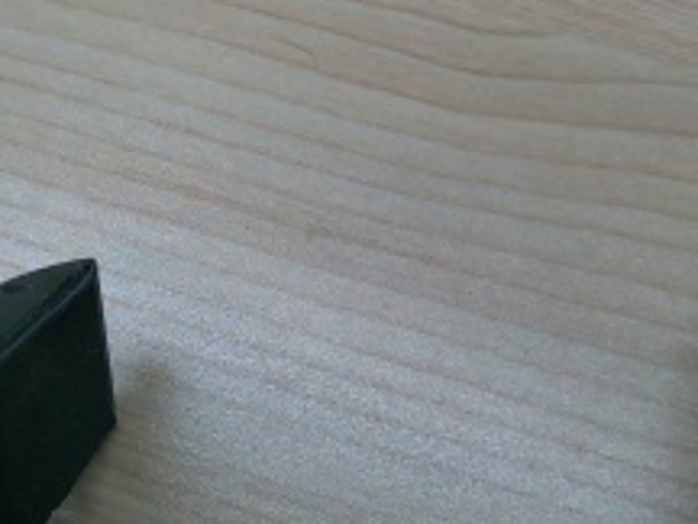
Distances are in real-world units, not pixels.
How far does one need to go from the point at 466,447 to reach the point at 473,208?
37mm

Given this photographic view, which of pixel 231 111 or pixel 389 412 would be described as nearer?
pixel 389 412

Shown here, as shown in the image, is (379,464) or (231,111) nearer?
(379,464)

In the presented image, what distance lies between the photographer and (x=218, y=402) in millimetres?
99

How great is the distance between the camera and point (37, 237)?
0.365 feet

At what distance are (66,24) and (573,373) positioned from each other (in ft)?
0.354

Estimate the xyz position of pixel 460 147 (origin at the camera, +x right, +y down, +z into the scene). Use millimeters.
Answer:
(19, -19, 115)

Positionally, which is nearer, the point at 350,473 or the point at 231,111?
the point at 350,473

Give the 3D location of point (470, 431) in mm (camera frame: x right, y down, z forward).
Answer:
(17, 23, 96)

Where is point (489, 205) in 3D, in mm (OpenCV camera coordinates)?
(22, -9, 110)

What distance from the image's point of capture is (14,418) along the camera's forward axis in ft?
0.220

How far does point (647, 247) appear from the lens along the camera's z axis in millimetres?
106

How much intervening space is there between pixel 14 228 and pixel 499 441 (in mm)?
81

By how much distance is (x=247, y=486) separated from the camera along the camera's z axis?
0.094 m

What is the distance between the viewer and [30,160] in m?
0.118

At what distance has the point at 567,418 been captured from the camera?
0.315 ft

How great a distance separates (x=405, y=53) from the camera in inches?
4.89

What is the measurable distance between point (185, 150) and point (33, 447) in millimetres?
60

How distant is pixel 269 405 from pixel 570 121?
68 millimetres

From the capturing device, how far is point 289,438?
9.7 centimetres

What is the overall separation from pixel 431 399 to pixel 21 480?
0.170 ft
